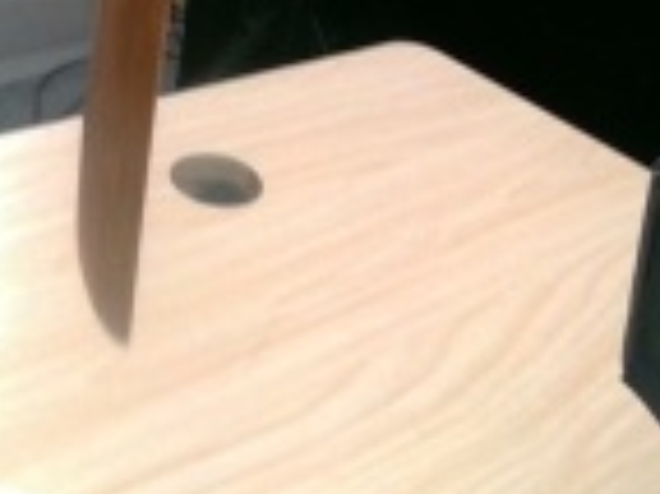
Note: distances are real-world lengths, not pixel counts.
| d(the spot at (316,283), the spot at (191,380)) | 9.3 cm. |
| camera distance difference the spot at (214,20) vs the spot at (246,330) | 109.8 cm. |
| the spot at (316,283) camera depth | 47.7 cm. |
